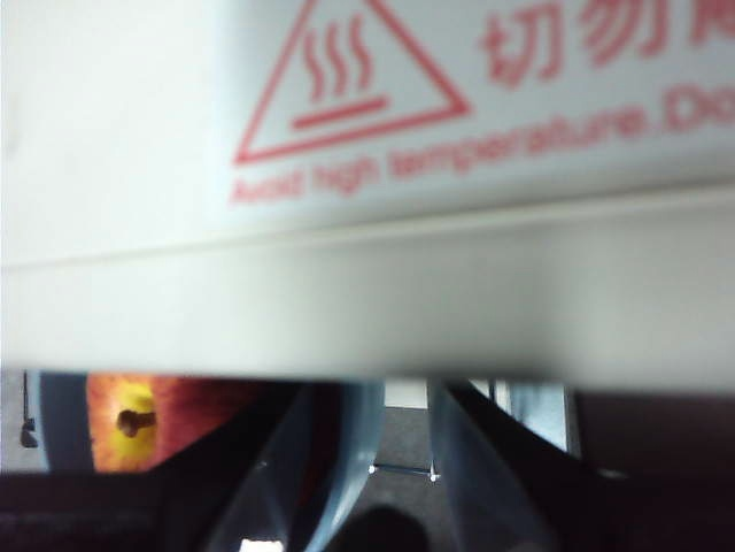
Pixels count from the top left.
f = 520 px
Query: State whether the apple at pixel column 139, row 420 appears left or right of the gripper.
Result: Left
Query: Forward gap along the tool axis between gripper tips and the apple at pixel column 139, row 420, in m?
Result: 0.010 m
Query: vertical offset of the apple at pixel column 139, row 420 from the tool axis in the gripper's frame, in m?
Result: Down by 0.021 m
